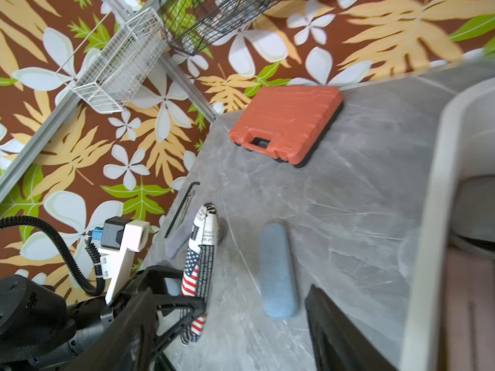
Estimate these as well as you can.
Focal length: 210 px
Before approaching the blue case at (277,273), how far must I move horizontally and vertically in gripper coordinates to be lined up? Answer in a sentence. The gripper should go 94 mm right and 211 mm down.
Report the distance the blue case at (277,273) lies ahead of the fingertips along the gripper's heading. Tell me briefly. Approx. 207 mm.
